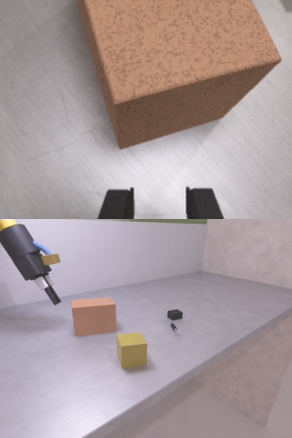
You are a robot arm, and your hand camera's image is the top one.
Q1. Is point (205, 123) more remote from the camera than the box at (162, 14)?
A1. Yes

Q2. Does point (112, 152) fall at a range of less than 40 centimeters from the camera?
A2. Yes

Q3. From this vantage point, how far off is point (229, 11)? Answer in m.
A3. That's 0.116 meters.

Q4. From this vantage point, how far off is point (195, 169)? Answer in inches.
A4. 7.1 inches from the camera.

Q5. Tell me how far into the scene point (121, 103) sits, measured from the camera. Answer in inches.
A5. Point (121, 103) sits about 4.1 inches away.

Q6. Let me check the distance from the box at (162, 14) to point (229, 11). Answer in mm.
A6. 27 millimeters or so.

